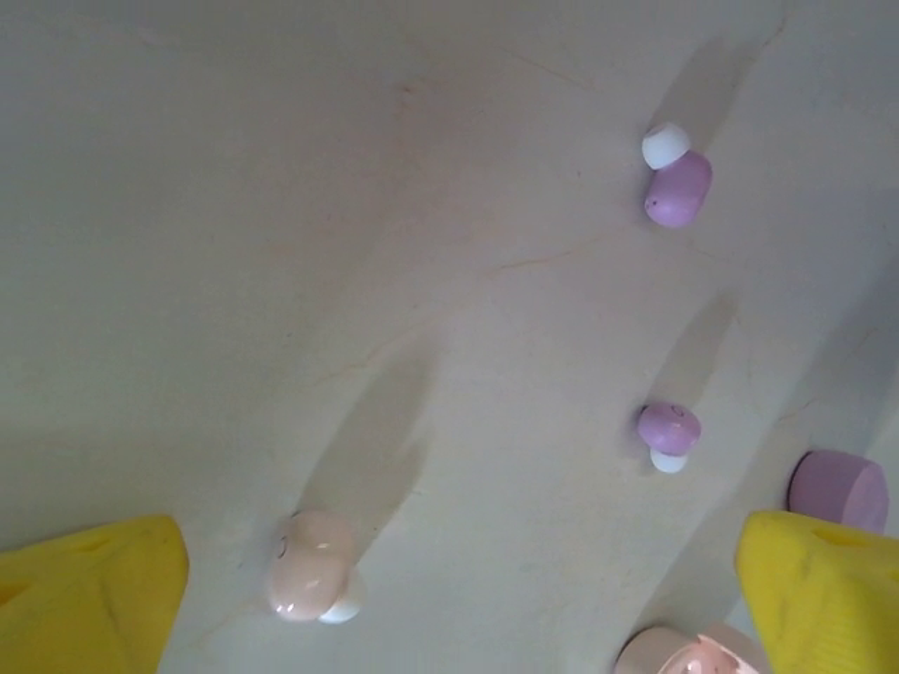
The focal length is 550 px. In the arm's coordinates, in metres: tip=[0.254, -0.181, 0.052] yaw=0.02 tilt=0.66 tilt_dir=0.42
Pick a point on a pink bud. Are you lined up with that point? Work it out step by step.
Pink bud: at (312, 566)
Spot straight below the gripper: (362, 466)
Gap right in the picture ≈ -0.014 m
Gap up in the picture ≈ -0.018 m
Picture right, in the arm's axes = (cos(yaw), sin(yaw)) = (cos(0.02), sin(0.02)) = (1.000, 0.020)
Picture up, in the arm's axes = (-sin(yaw), cos(yaw)) = (-0.020, 1.000)
Move = gap right × picture right + gap up × picture up = -0.014 × (1.000, 0.020) + (-0.018) × (-0.020, 1.000) = (-0.014, -0.018) m
Goal = tip + move = (0.254, -0.181) + (-0.014, -0.018) = (0.240, -0.199) m
Length of the move = √((-0.014)² + (-0.018)²) = 0.023 m
Lined up (within 0.02 m)? 0.023 ≥ 0.02, so no
